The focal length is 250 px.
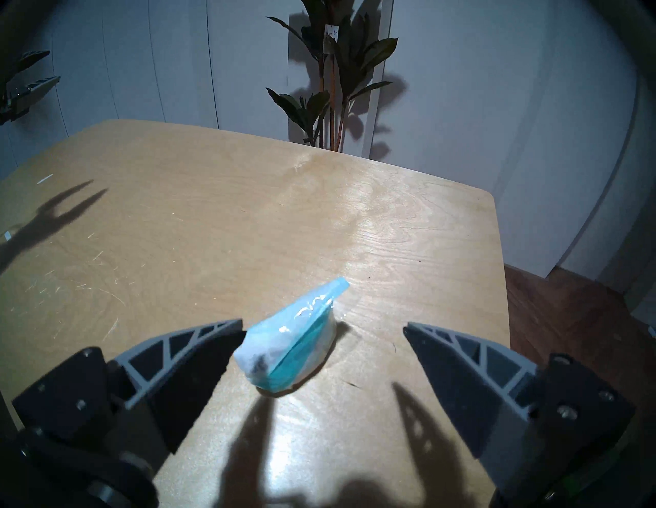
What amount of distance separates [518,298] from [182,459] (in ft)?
5.115

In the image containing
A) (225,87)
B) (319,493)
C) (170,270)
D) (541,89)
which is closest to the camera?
(319,493)

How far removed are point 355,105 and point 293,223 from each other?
1257mm

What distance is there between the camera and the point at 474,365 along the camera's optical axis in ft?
0.226

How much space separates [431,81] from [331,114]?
0.574 meters

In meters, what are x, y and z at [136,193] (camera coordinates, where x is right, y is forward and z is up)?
(-0.288, 0.348, 0.093)

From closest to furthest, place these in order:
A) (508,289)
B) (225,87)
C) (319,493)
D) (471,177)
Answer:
(319,493) → (508,289) → (471,177) → (225,87)

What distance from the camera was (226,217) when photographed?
309mm

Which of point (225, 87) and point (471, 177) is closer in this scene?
point (471, 177)

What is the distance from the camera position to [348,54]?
105.8cm

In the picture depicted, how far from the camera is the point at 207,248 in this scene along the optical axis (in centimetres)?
26.5

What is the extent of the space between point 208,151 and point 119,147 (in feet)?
0.839

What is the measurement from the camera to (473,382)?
0.067m

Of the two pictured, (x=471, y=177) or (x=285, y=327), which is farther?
(x=471, y=177)

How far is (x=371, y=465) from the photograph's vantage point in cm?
13.3

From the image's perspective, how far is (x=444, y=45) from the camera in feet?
3.492

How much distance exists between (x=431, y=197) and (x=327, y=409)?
0.330 meters

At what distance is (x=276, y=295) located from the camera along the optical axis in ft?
0.737

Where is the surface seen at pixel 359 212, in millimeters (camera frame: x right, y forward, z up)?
(47, 332, 56)

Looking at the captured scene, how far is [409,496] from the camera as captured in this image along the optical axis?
11.9cm

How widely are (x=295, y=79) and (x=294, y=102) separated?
0.598 feet

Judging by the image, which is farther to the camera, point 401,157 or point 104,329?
point 401,157

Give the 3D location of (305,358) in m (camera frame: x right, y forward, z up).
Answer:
(-0.012, 0.156, -0.066)
